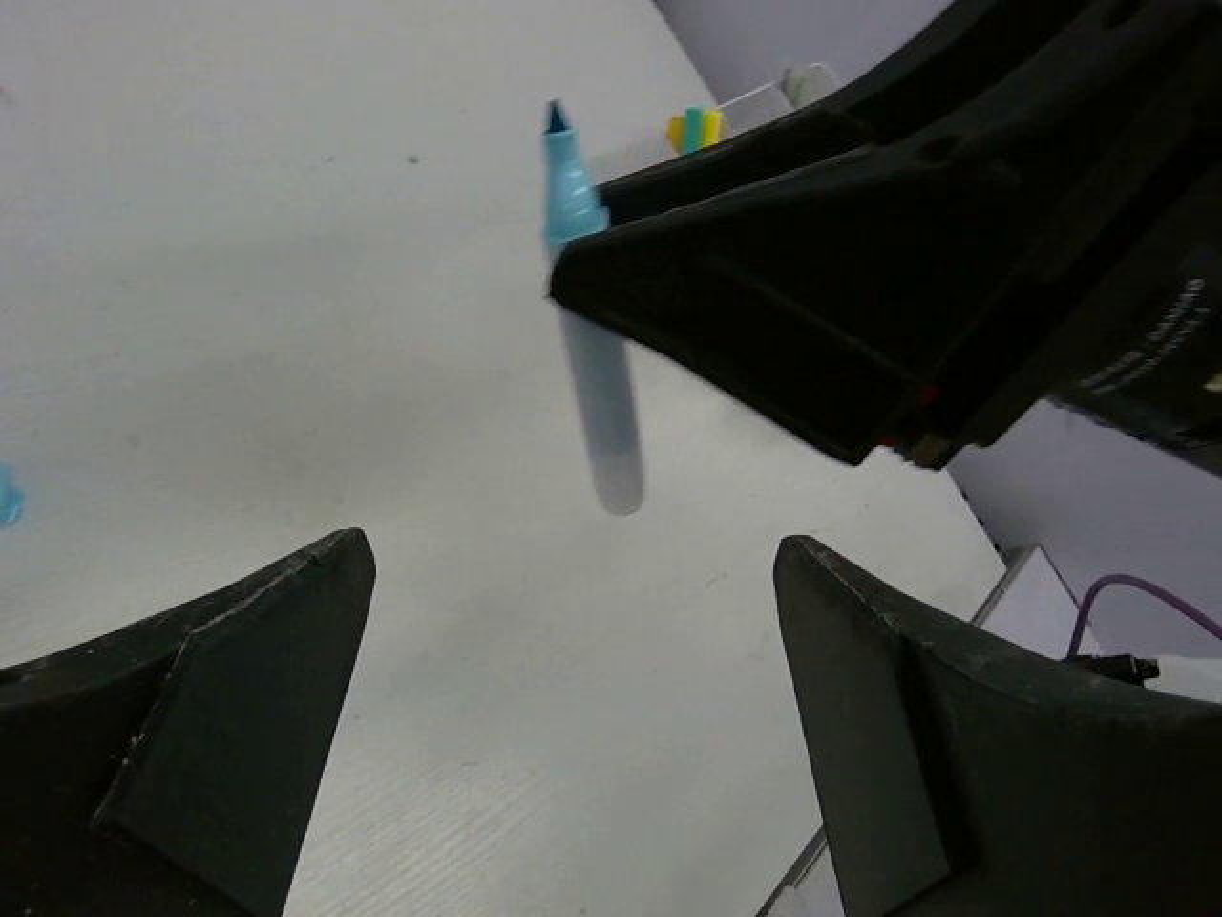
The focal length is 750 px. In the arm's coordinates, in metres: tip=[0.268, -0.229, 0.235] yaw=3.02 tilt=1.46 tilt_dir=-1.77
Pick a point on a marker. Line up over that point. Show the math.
Marker: pixel (579, 214)
Going straight down, the gripper lands at: (281, 737)
Gap right in the picture ≈ -0.015 m, ignoring height (the point only appears right of the landing spot because of the viewpoint)
Gap up in the picture ≈ 0.066 m
Picture right, in the arm's axes = (cos(yaw), sin(yaw)) = (cos(3.02), sin(3.02)) = (-0.993, 0.121)
Picture up, in the arm's axes = (-sin(yaw), cos(yaw)) = (-0.121, -0.993)
Move = gap right * picture right + gap up * picture up = -0.015 * (-0.993, 0.121) + 0.066 * (-0.121, -0.993) = (0.007, -0.067) m
Goal = tip + move = (0.268, -0.229) + (0.007, -0.067) = (0.275, -0.296) m
Distance to move = sqrt(0.007^2 + (-0.067)^2) = 0.067 m
Lined up before the move (within 0.02 m)? 0.067 >= 0.02, so no
